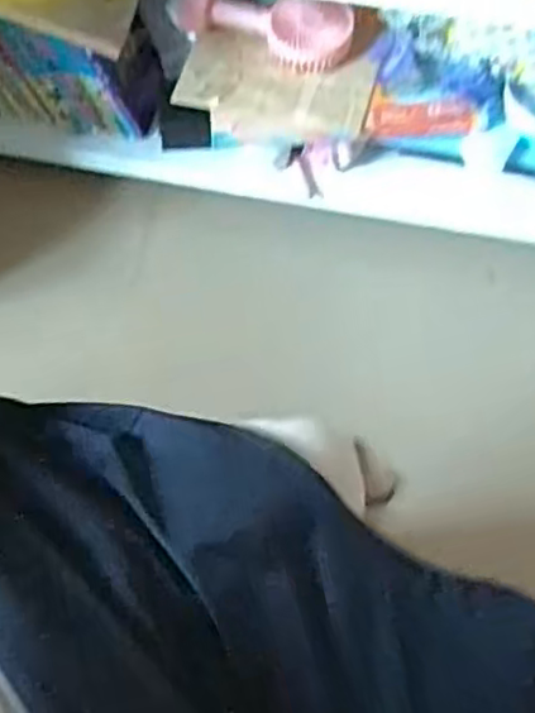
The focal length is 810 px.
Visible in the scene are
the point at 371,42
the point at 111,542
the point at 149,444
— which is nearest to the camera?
the point at 111,542

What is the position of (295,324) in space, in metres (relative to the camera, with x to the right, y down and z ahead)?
(0.034, -0.042, 1.085)

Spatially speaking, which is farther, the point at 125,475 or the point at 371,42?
the point at 371,42

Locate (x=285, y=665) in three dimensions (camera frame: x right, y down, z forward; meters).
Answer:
(0.008, 0.154, 0.402)

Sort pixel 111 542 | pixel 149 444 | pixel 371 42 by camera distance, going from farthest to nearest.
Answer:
pixel 371 42 → pixel 149 444 → pixel 111 542

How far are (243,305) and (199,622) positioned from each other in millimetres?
718

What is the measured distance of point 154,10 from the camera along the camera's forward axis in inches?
41.00

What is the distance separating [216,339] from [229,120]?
0.932 feet

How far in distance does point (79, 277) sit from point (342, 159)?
1.266ft

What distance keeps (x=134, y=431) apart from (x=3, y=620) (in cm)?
13.2

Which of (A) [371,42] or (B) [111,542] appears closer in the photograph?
(B) [111,542]

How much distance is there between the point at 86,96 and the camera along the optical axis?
3.377 ft

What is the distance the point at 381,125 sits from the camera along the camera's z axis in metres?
0.983

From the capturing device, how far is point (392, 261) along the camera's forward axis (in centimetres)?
107.9

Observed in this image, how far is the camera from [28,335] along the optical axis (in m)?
1.096

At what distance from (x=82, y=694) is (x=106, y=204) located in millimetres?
817

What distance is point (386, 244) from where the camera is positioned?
3.547ft

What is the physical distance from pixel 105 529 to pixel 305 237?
716 millimetres

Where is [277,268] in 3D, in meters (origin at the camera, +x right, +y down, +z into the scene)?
(0.010, -0.117, 1.090)

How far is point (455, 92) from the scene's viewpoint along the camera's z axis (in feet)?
3.279

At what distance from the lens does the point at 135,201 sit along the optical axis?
1097 mm

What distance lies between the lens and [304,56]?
0.997m
